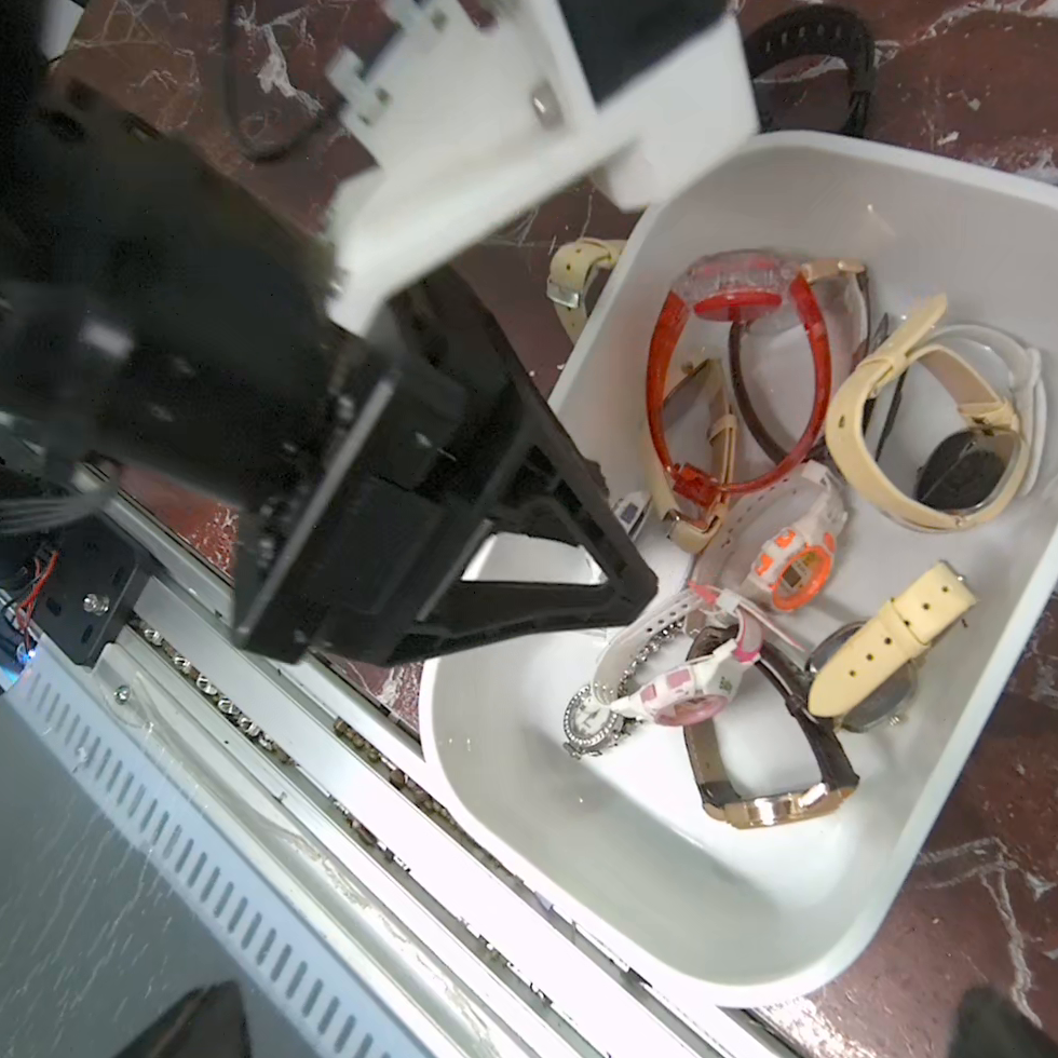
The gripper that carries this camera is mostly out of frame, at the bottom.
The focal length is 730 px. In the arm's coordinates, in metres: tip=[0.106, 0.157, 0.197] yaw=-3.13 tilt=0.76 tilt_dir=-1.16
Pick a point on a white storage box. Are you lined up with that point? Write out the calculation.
White storage box: at (734, 913)
Spot straight below the gripper: (761, 872)
Offset right in the picture ≈ -0.009 m
Offset up in the picture ≈ -0.013 m
Picture right, in the arm's axes = (cos(yaw), sin(yaw)) = (cos(-3.13), sin(-3.13)) = (-1.000, -0.012)
Picture up, in the arm's axes = (-sin(yaw), cos(yaw)) = (0.012, -1.000)
Move = offset right * picture right + offset up * picture up = -0.009 * (-1.000, -0.012) + (-0.013) * (0.012, -1.000) = (0.009, 0.013) m
Goal = tip + move = (0.106, 0.157) + (0.009, 0.013) = (0.115, 0.170) m
Length of the move = sqrt(0.009^2 + 0.013^2) = 0.016 m
Lined up (within 0.02 m)? 0.016 < 0.02, so yes
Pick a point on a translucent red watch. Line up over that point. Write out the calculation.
Translucent red watch: at (734, 284)
Spot straight below the gripper: (761, 872)
Offset right in the picture ≈ 0.008 m (as if seen from straight overhead; perspective puts the point's pixel left of the landing spot)
Offset up in the picture ≈ 0.177 m
Picture right, in the arm's axes = (cos(yaw), sin(yaw)) = (cos(-3.13), sin(-3.13)) = (-1.000, -0.012)
Picture up, in the arm's axes = (-sin(yaw), cos(yaw)) = (0.012, -1.000)
Move = offset right * picture right + offset up * picture up = 0.008 * (-1.000, -0.012) + 0.177 * (0.012, -1.000) = (-0.006, -0.177) m
Goal = tip + move = (0.106, 0.157) + (-0.006, -0.177) = (0.100, -0.020) m
Length of the move = sqrt((-0.006)^2 + (-0.177)^2) = 0.177 m
Lined up already (within 0.02 m)? 0.177 >= 0.02, so no
